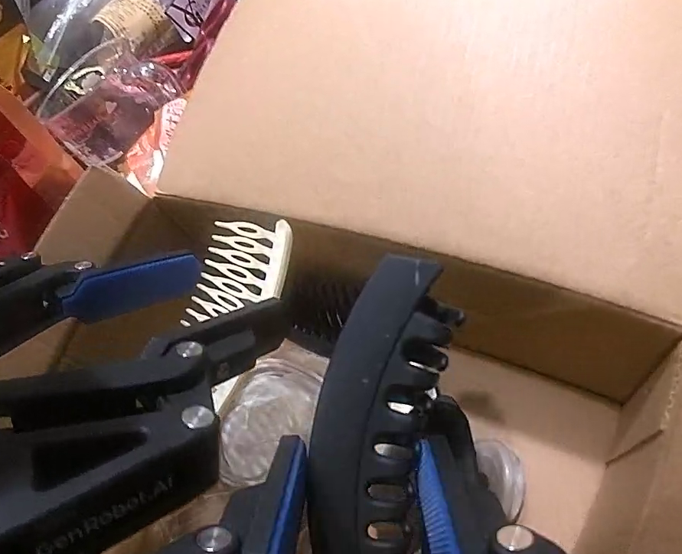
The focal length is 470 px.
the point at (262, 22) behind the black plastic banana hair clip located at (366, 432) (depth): 0.098 m
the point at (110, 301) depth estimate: 0.146 m
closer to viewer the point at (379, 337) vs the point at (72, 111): the point at (379, 337)
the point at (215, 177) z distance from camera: 0.202 m
